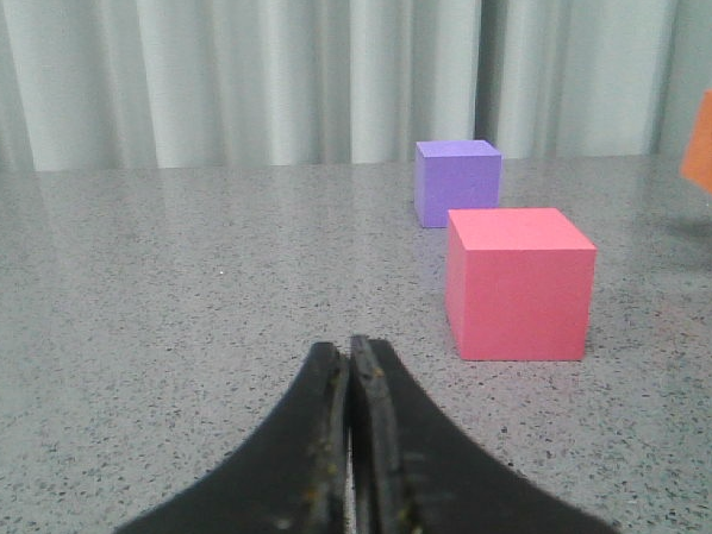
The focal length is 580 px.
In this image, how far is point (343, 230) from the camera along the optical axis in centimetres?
48.1

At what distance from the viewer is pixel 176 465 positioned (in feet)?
0.766

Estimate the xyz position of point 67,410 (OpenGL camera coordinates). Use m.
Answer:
(-0.130, -0.065, -0.266)

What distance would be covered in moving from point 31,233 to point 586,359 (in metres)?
0.438

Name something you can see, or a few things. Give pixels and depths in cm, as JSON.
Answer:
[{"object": "purple cube", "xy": [456, 182], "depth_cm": 46.6}, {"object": "pinkish-red cube", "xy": [519, 282], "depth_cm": 28.1}]

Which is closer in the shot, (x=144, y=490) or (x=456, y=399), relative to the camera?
(x=144, y=490)

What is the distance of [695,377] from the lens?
283mm

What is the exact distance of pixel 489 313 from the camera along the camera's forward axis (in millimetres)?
289

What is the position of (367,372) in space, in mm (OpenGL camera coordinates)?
(2, -19, -105)

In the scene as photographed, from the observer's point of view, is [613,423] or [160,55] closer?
[613,423]

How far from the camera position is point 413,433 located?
0.083m

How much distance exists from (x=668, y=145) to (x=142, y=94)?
2.143 ft

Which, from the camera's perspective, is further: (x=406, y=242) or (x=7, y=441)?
(x=406, y=242)

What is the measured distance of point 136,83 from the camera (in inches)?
26.61

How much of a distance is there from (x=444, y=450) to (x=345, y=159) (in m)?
0.662

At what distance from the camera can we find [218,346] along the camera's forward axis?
315mm

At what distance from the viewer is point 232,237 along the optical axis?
0.472 metres

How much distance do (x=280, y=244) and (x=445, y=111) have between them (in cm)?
33.4
